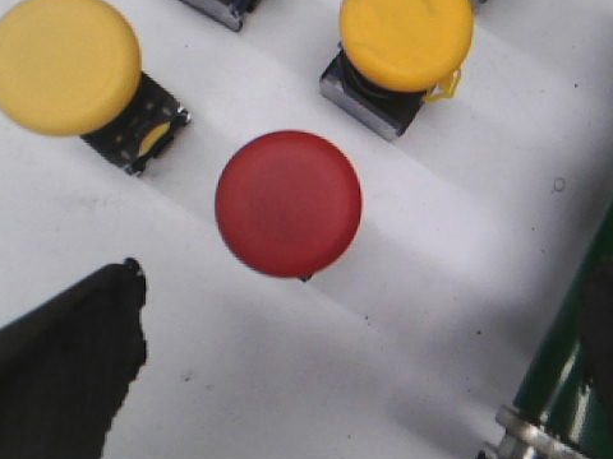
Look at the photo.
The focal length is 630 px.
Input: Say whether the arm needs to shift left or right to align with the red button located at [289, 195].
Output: left
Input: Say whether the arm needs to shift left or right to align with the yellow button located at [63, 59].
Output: left
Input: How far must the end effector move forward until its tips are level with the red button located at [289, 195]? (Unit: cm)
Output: approximately 5.3 centimeters
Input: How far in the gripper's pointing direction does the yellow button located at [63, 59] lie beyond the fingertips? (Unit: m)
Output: approximately 0.065 meters
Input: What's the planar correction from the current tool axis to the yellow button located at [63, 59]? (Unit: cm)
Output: left by 7.7 centimeters / up by 4.0 centimeters
